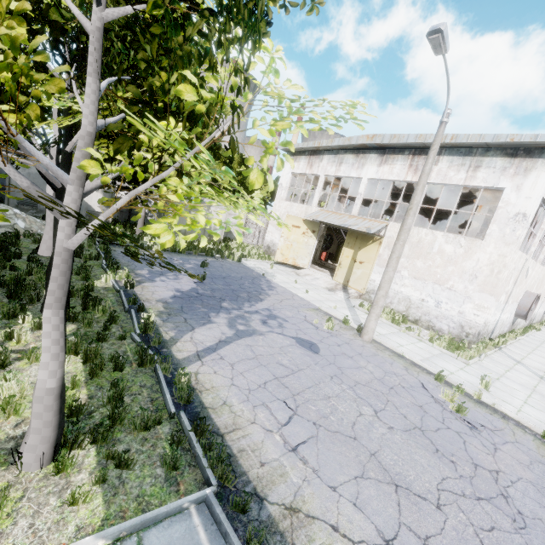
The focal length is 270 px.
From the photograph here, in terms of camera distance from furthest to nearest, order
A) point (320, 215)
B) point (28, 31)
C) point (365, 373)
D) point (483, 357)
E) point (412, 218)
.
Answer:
point (320, 215) → point (483, 357) → point (412, 218) → point (365, 373) → point (28, 31)

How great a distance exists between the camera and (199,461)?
163 inches

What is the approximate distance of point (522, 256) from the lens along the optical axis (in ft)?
47.3

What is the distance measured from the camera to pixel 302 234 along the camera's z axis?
21953mm

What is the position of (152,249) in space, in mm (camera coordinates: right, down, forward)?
(-7251, -1368, 16516)

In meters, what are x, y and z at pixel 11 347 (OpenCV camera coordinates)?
(-5.34, 1.52, 5.57)

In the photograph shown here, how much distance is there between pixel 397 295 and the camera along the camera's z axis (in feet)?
55.1

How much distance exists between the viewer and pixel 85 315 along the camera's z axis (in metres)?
7.46

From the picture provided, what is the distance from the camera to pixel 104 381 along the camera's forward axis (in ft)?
17.5

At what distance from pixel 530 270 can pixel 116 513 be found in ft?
75.1

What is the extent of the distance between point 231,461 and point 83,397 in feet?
9.35

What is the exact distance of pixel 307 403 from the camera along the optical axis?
249 inches

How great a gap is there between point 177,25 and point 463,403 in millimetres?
9805

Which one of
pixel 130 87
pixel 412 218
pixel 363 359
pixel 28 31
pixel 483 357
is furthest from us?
pixel 483 357

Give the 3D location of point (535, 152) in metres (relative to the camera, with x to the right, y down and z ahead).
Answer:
(11.99, -5.46, 12.44)

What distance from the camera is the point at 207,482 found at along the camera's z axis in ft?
12.8

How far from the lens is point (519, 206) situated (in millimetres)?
12711

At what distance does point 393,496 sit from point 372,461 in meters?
0.65

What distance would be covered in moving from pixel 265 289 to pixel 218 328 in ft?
19.8

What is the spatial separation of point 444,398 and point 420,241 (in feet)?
33.6

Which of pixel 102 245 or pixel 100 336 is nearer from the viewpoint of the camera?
pixel 100 336

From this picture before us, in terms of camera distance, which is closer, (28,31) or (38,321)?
(28,31)

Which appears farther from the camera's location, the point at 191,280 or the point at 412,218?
the point at 191,280
